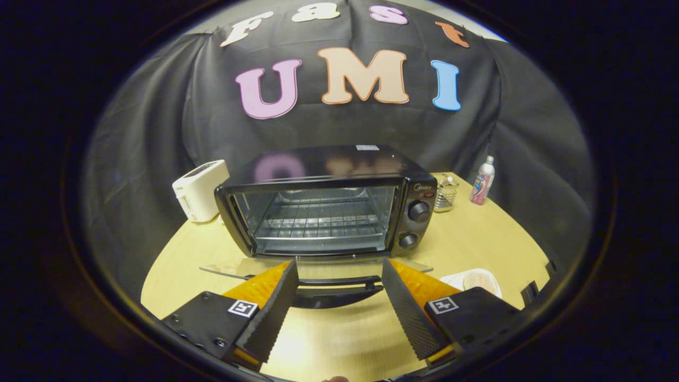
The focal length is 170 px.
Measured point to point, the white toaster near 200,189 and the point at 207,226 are 12.8 cm apart.
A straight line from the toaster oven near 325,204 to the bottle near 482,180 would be 53.5 cm long.
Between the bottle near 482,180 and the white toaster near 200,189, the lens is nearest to the white toaster.
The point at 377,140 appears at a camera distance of 68.5 cm.
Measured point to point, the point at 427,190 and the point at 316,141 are 56.0 cm apart.
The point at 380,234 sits 31.8 cm from the camera.
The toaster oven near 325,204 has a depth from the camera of 44.0 cm.
